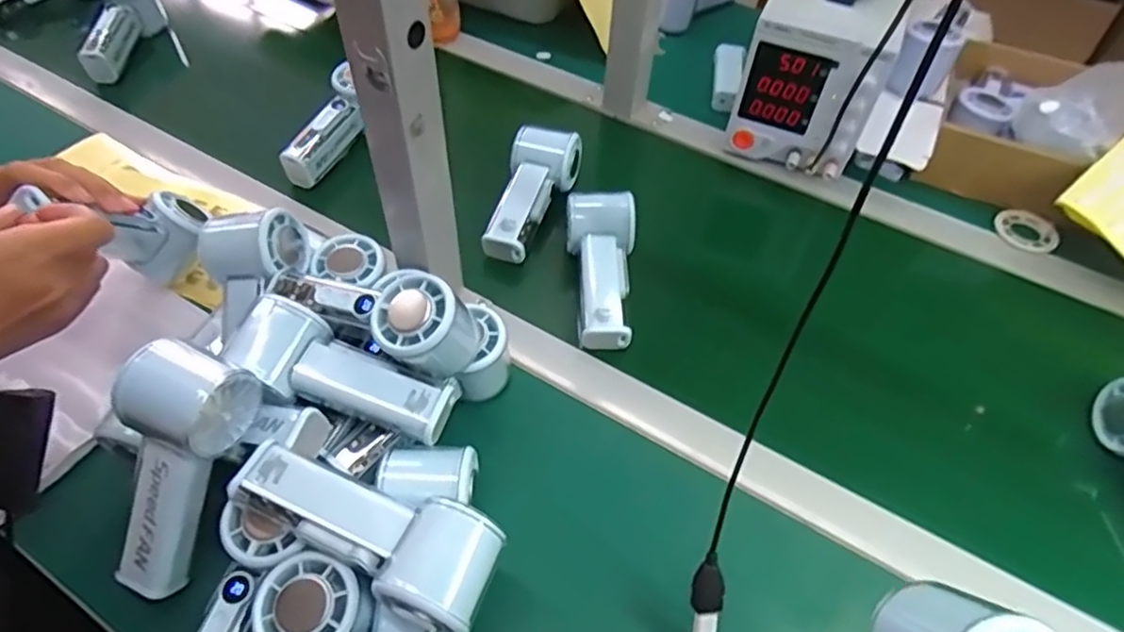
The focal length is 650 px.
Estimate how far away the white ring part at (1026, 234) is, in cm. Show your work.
Endpoints: (993, 219), (1059, 243)
Actual size ≈ 6.9 cm
Size in the image = √((1059 − 993)² + (243 − 219)²) = 70 px
Distance = focal length × actual size / size in the image = 650 × 6.9 / 70 = 64.1 cm
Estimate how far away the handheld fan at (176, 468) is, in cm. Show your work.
Endpoints: (209, 354), (117, 580)
Actual size ≈ 14.6 cm
Size in the image = √((209 − 117)² + (580 − 354)²) = 244 px
Distance = focal length × actual size / size in the image = 650 × 14.6 / 244 = 38.9 cm
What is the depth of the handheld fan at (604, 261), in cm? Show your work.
Endpoints: (600, 192), (600, 350)
Actual size ≈ 13.7 cm
Size in the image = 350 − 192 = 158 px
Distance = focal length × actual size / size in the image = 650 × 13.7 / 158 = 56.4 cm
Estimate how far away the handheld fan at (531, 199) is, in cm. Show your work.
Endpoints: (555, 130), (511, 263)
Actual size ≈ 13.4 cm
Size in the image = √((555 − 511)² + (263 − 130)²) = 140 px
Distance = focal length × actual size / size in the image = 650 × 13.4 / 140 = 62.2 cm
